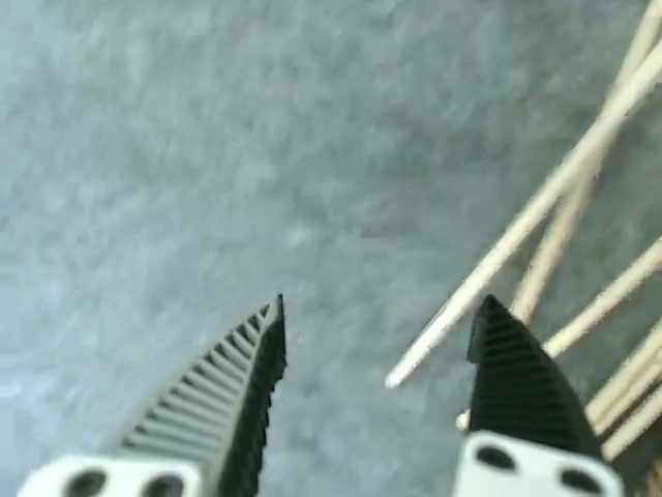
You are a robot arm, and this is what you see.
point (x=96, y=106) observed depth - 0.188m
depth to point (x=177, y=169) - 0.190m
estimated depth of point (x=23, y=437) - 0.218m
point (x=425, y=369) camera distance - 0.196m
point (x=412, y=469) depth value - 0.205m
camera range to point (x=375, y=396) - 0.201m
